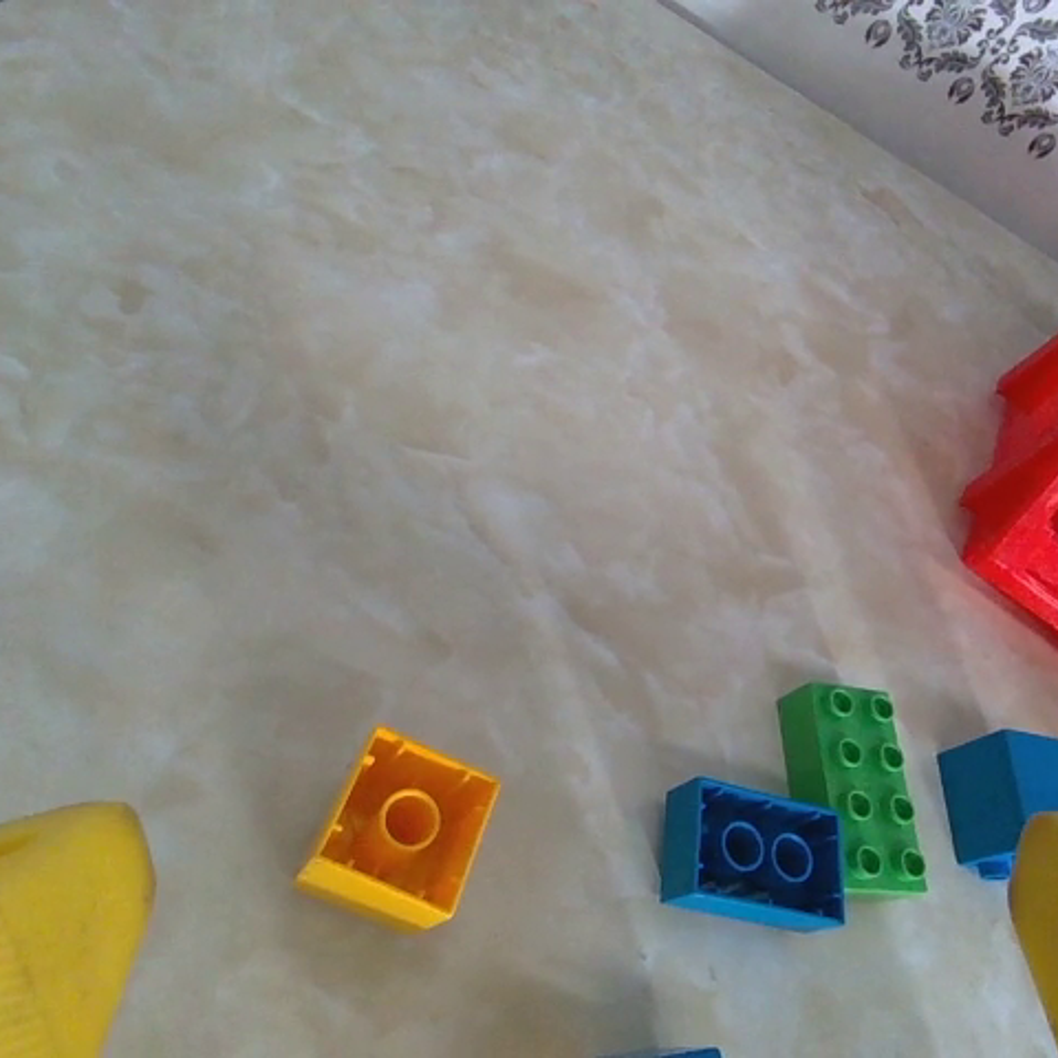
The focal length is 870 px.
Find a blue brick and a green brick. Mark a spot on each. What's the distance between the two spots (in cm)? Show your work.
Blue brick: at (757, 858), depth ≈ 23.7 cm
Green brick: at (840, 732), depth ≈ 27.2 cm
Offset across the image ≈ 4.3 cm
Depth offset = 27.2 − 23.7 = 3.5 cm
Total distance = √(offset across the image² + depth offset²) = √(4.3² + 3.5²) = 5.5 cm
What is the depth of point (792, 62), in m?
0.52
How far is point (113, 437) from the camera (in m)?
0.25
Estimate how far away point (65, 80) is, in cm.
30.4
